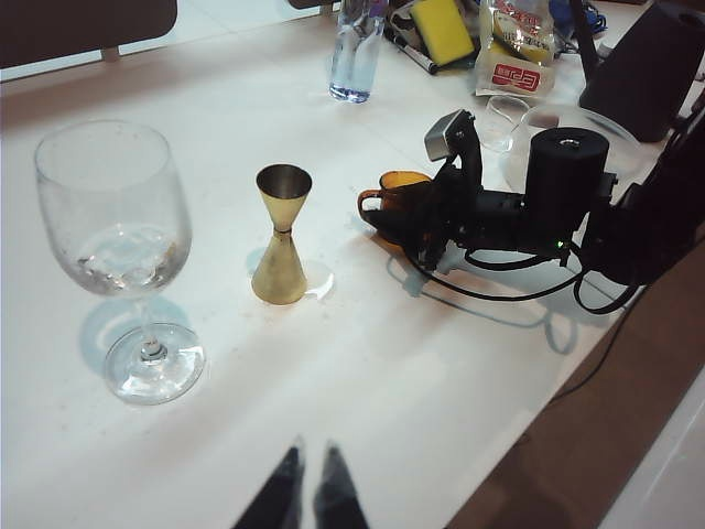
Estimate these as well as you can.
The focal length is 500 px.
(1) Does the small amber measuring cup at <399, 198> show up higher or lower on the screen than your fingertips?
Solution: higher
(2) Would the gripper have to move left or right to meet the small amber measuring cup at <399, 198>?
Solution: right
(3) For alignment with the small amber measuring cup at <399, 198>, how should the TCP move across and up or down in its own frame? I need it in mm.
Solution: right: 42mm, down: 100mm
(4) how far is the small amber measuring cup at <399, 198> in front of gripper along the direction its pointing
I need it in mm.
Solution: ~396mm
